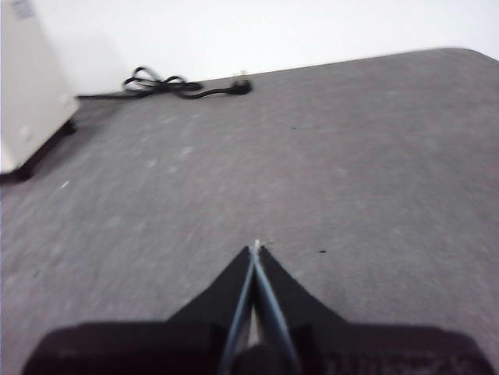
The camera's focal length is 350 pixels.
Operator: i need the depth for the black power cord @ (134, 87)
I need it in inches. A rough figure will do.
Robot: 28 inches
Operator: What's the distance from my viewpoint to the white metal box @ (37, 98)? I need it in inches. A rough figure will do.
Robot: 19 inches
